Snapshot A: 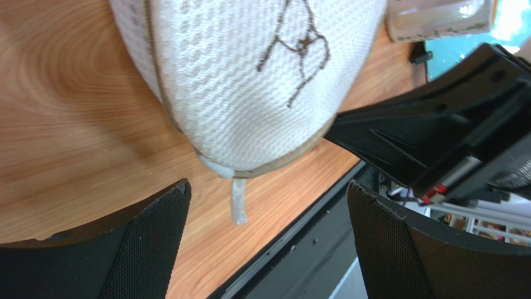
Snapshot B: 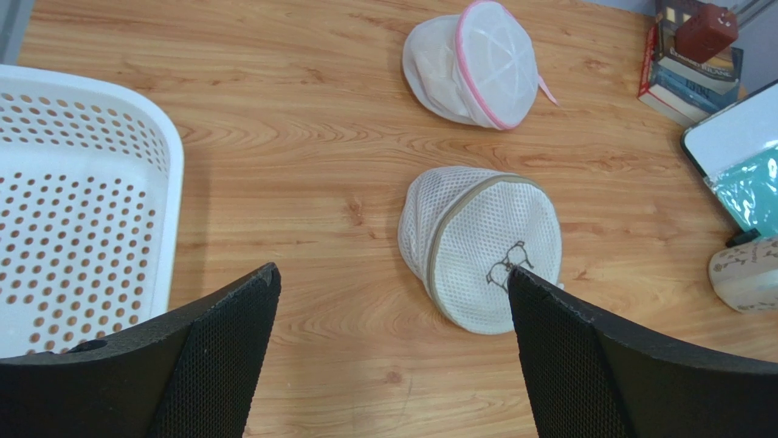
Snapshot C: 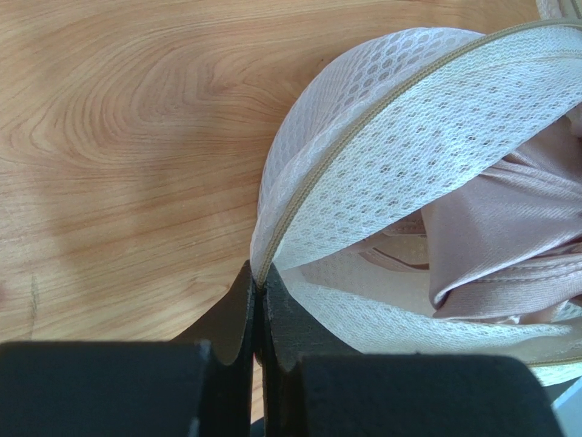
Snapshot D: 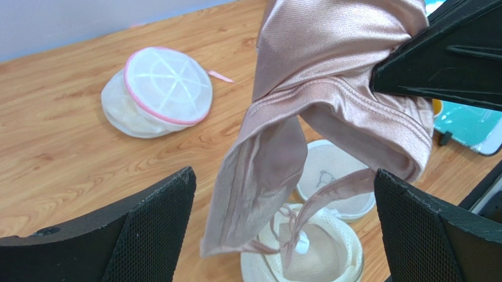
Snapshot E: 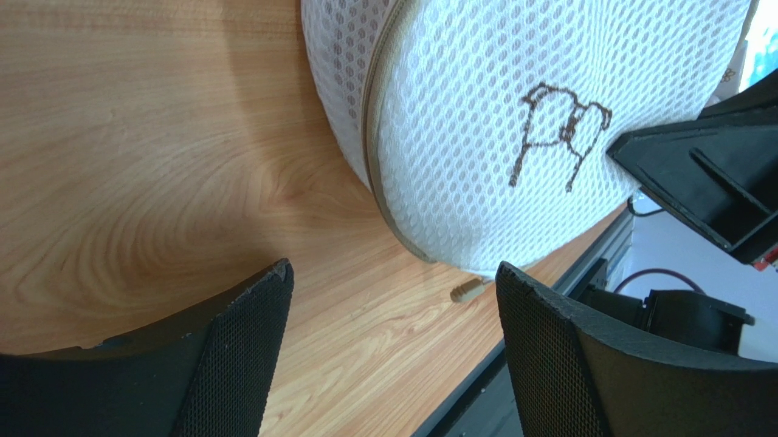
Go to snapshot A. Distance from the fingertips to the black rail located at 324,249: 8 in.
